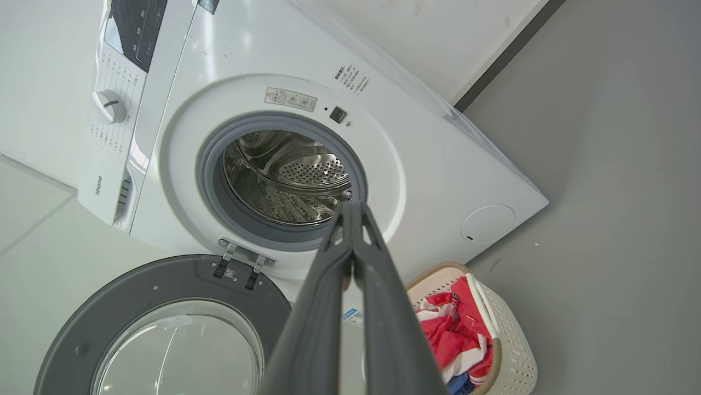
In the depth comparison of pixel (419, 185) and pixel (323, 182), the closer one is pixel (419, 185).
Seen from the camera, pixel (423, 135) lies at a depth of 45.6 cm.
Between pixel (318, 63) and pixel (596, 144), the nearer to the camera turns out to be pixel (318, 63).
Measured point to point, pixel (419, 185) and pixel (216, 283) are 48.0 cm apart.
